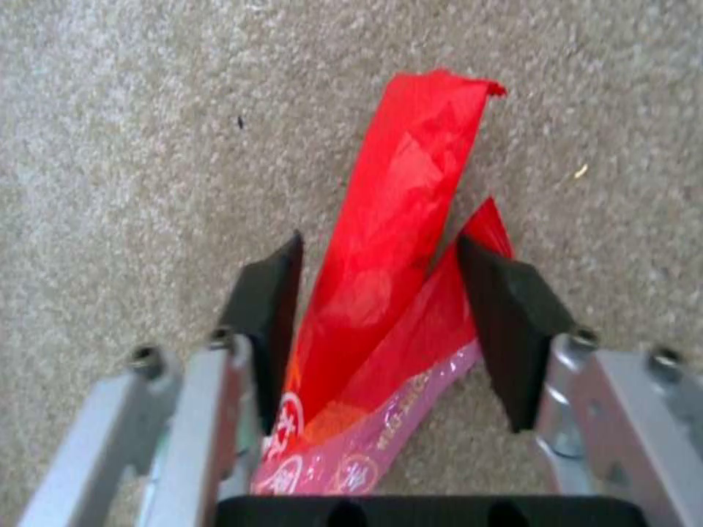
**Any idea how far pixel (470,190) is from pixel (531,345) (cm)?**
6.6 centimeters

**Quick check: how far is pixel (487,209) from pixel (331,296) (cm)?**
6.3 centimeters

**Distance of pixel (545,371) relative to pixel (401,64) (cm)?**
10.2 centimeters

**Along the camera's depth axis, how much farther is pixel (401,64) than pixel (545,371) (cm)?**
6.1 centimeters

**Depth to pixel (487,209), please. [cm]**
13.2 centimeters

**Give me the range from the camera to pixel (531,345). [cm]**
8.1 centimeters

**Pixel (470,190): less than 30 centimeters from camera?**
yes

**Compute the depth of pixel (331,296) in camera coordinates. [cm]**
13.2 centimeters

